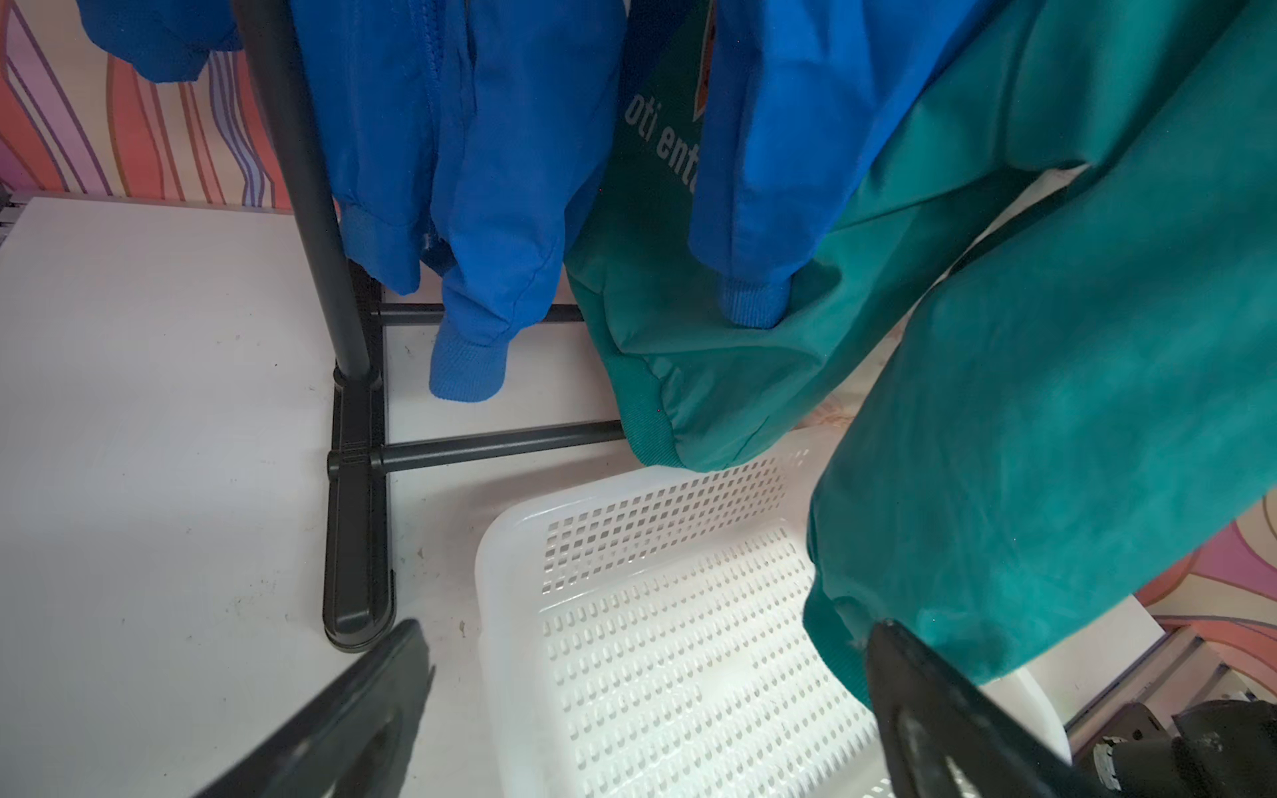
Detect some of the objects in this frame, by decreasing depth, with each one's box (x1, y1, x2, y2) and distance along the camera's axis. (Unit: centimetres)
- white plastic basket: [476, 427, 890, 798], 35.2 cm
- black clothes rack: [233, 0, 624, 652], 27.6 cm
- blue jacket: [79, 0, 991, 401], 16.1 cm

